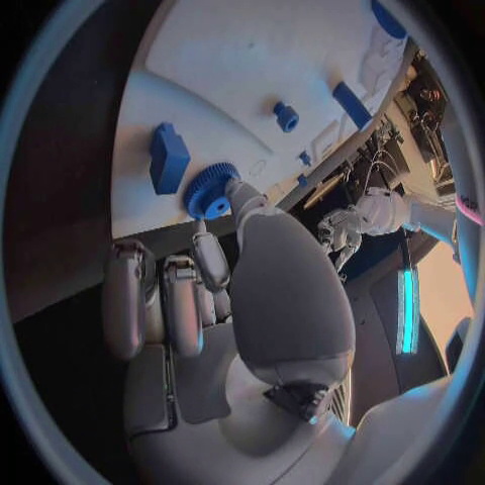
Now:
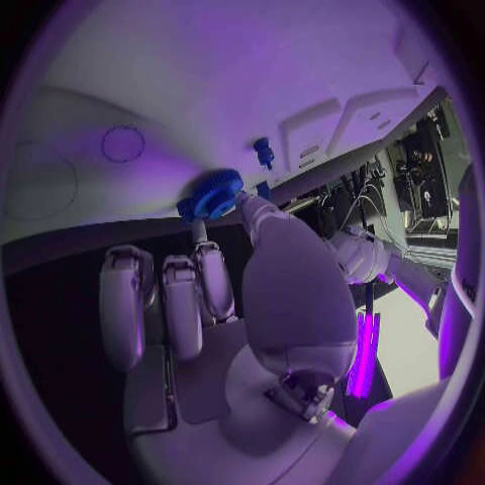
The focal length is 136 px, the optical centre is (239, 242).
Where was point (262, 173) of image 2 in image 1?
[301, 169]
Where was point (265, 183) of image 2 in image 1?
[302, 175]
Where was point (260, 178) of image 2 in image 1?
[299, 172]
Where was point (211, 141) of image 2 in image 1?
[284, 160]
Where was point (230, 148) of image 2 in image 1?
[290, 160]
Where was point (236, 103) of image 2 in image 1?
[296, 143]
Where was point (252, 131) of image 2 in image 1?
[299, 150]
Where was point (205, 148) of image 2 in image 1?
[281, 163]
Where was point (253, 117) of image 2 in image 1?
[301, 145]
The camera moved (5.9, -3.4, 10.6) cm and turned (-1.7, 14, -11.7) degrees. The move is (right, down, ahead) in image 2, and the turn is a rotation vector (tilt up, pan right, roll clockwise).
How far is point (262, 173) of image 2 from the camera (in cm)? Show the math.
In image 1: (301, 169)
Lens distortion: too large to triangulate
Depth by eye ≈ 17.3 cm
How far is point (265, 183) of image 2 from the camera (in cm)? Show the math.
In image 1: (302, 175)
Lens distortion: too large to triangulate
Depth by eye ≈ 20.5 cm
